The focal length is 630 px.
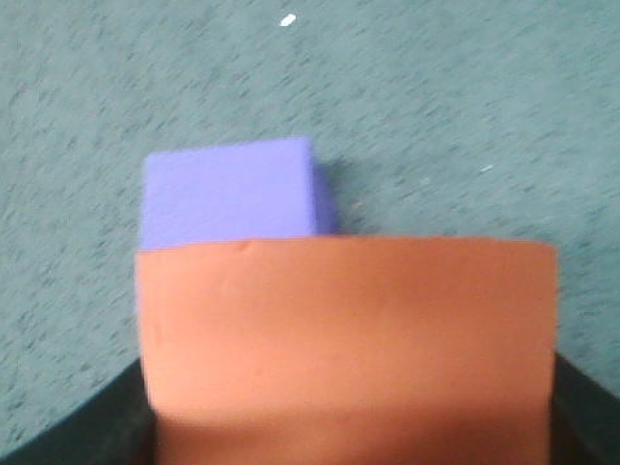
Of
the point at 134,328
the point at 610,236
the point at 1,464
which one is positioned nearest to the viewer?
the point at 1,464

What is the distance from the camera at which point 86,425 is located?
0.083 m

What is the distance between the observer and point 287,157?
0.227 m

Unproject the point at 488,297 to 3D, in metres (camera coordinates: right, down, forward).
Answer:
(0.024, 0.009, 0.085)

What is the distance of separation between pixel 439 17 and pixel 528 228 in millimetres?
120

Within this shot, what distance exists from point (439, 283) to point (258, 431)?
0.101ft

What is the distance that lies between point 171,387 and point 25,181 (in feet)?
0.867

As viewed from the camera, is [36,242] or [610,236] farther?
[36,242]

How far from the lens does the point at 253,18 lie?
33.3cm

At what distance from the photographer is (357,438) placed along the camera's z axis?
0.083 m

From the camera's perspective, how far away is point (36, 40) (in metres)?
0.355

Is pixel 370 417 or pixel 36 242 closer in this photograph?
pixel 370 417

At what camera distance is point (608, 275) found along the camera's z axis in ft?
0.814

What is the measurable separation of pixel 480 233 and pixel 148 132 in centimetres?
16.7

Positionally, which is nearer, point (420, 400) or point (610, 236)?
point (420, 400)

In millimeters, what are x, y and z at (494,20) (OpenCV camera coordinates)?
(90, -104, 306)

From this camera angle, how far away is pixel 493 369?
0.279 feet

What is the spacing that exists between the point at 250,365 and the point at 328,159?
0.699ft

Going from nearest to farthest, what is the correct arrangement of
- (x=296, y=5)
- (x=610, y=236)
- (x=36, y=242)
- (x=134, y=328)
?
(x=610, y=236), (x=134, y=328), (x=36, y=242), (x=296, y=5)

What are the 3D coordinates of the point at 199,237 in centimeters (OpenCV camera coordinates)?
(-3.8, 0.2, 22.1)

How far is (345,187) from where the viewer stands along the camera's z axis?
283mm

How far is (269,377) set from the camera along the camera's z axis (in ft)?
0.276

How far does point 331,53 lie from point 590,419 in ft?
0.856
